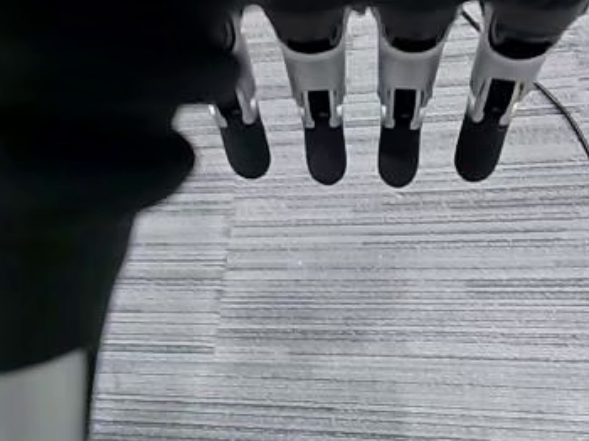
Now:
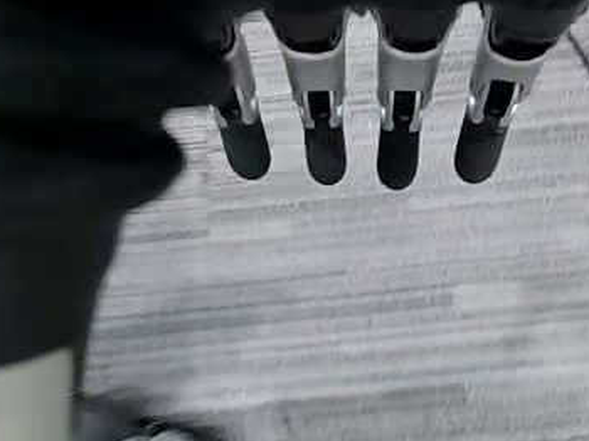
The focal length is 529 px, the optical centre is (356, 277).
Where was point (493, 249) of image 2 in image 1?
[485, 421]
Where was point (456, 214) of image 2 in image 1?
[449, 377]
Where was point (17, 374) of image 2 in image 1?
on the gripper
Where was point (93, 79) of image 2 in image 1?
on the gripper
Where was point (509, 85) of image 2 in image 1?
on the gripper
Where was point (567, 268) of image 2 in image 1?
out of view
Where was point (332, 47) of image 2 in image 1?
on the gripper
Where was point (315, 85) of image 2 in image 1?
on the gripper
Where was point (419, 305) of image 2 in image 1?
out of view
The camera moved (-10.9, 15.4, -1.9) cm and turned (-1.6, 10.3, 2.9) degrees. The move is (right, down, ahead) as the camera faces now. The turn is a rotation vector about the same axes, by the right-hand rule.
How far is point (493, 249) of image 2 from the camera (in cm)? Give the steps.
Match in image 1: (485, 421)
Lens distortion: small
Without the rotation = (485, 421) rotated by (1.6, -10.3, -2.9) degrees = (393, 397)
Shift in y = 397 - 249 = 148 px
Pixels from centre = 397 - 277 = 120 px
Depth = (focal length * move down - pixels from centre * move ahead) / shift = (529 * 15.4 - 120 * (-1.9)) / 148 = (8146.6 - (-228)) / 148 = 8374.6 / 148 = 56.6 cm
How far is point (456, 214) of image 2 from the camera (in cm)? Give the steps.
Match in image 1: (449, 377)
Lens distortion: small
Without the rotation = (449, 377) rotated by (1.6, -10.3, -2.9) degrees = (357, 358)
Shift in y = 358 - 214 = 144 px
Pixels from centre = 358 - 277 = 81 px
Depth = (focal length * move down - pixels from centre * move ahead) / shift = (529 * 15.4 - 81 * (-1.9)) / 144 = (8146.6 - (-153.9)) / 144 = 8300.5 / 144 = 57.6 cm
